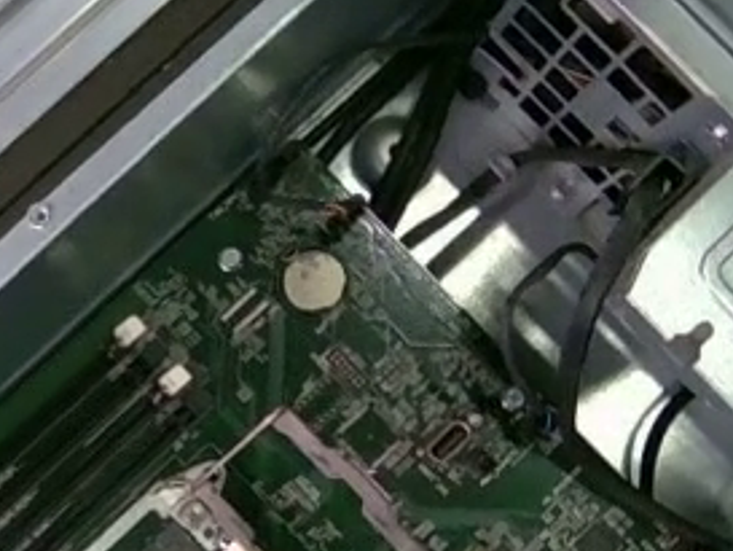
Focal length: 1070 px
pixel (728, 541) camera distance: 34 centimetres
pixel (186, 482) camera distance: 33 centimetres
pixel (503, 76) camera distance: 37 centimetres
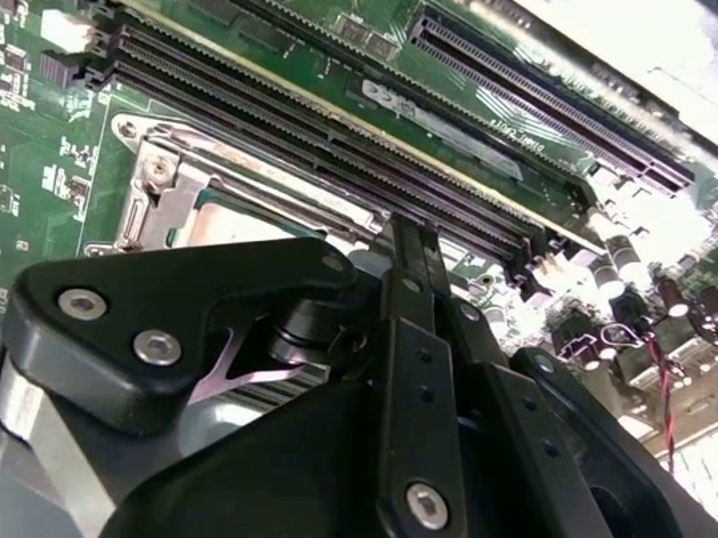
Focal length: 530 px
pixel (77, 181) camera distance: 17 centimetres
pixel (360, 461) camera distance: 7 centimetres
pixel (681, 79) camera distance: 7 centimetres
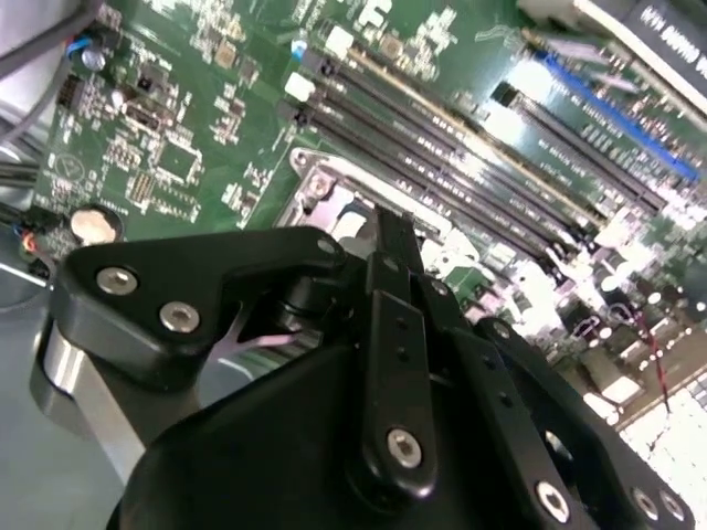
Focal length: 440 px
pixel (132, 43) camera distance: 17 centimetres
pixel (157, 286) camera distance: 7 centimetres
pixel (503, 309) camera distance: 23 centimetres
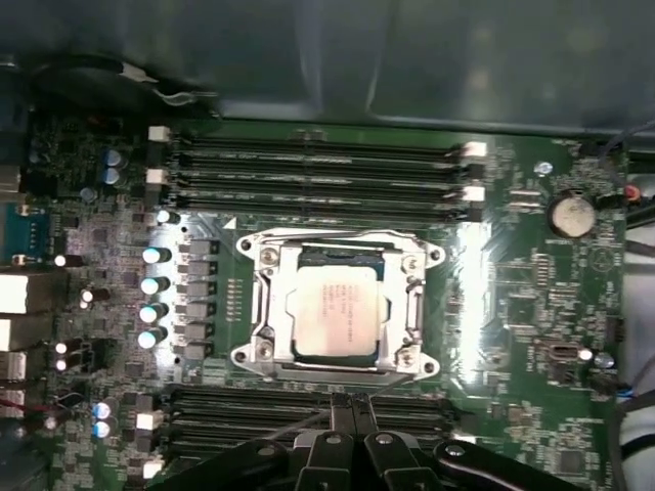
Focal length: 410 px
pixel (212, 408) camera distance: 20 centimetres
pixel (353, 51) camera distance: 14 centimetres
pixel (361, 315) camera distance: 19 centimetres
